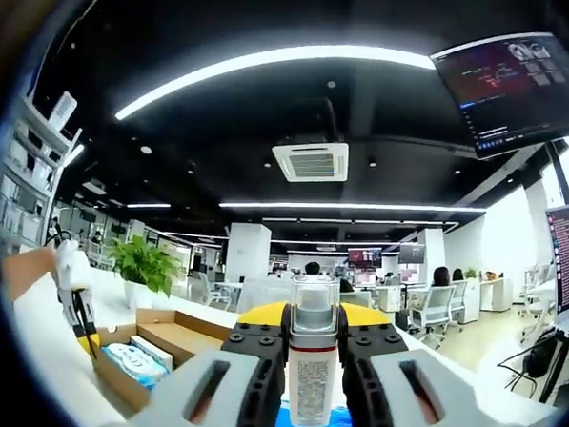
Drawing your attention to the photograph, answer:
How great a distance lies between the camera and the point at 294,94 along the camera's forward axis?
1846 millimetres

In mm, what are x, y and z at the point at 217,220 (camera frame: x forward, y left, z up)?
(5065, 1748, -183)

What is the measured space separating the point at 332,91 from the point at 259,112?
33.68 inches

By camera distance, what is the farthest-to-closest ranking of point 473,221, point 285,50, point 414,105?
point 473,221, point 414,105, point 285,50

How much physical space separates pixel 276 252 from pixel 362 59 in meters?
4.365

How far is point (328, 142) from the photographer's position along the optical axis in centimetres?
224.4

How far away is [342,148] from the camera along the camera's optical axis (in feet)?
7.347

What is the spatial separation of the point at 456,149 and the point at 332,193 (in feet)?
7.489

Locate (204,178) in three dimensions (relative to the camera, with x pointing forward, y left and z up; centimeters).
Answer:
(354.0, 151.5, 64.7)

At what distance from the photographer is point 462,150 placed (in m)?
1.947

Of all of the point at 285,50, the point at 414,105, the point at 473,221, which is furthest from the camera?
the point at 473,221

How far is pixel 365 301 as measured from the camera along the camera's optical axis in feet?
6.846

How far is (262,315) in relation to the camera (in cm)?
9.1

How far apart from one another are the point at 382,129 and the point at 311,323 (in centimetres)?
252.2

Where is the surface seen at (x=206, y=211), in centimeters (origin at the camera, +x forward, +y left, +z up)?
(484.9, 199.1, 6.1)

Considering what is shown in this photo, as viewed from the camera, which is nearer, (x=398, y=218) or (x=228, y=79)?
(x=228, y=79)

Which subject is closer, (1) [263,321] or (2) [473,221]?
(1) [263,321]

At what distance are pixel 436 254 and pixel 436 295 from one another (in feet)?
10.755

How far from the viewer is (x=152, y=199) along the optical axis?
14.761ft

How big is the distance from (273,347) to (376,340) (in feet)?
0.138

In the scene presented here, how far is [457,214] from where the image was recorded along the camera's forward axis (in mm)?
3608

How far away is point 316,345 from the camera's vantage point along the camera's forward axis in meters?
0.086

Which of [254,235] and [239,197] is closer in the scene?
[239,197]
